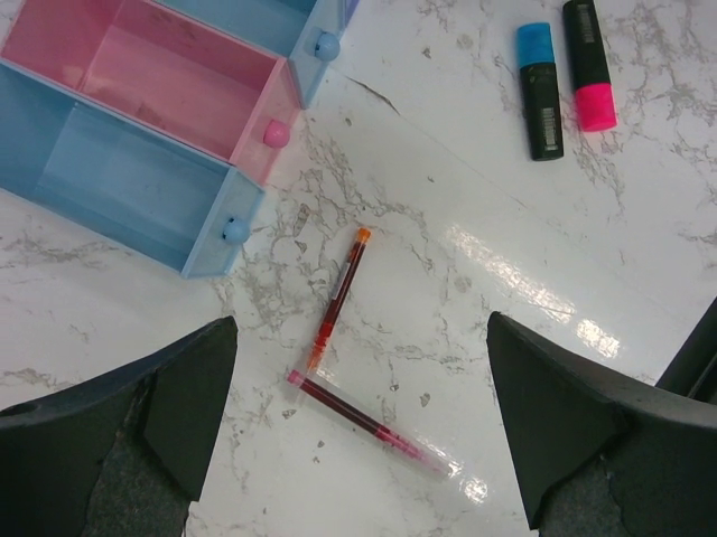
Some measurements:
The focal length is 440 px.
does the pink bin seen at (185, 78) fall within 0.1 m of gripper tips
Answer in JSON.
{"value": false}

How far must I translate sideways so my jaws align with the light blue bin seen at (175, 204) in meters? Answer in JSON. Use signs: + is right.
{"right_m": -0.14}

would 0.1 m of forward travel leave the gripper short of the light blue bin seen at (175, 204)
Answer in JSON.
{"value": true}

